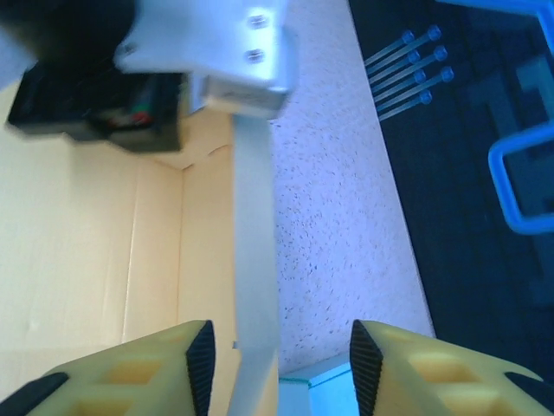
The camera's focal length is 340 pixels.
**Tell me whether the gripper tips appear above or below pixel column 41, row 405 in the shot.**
above

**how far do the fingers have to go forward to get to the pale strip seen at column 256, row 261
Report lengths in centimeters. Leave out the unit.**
9.4

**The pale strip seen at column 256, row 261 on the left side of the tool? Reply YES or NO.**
YES

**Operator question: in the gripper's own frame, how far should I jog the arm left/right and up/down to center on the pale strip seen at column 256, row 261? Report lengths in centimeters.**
1.4 to the left, 4.0 down

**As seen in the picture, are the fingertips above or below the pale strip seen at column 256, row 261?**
below

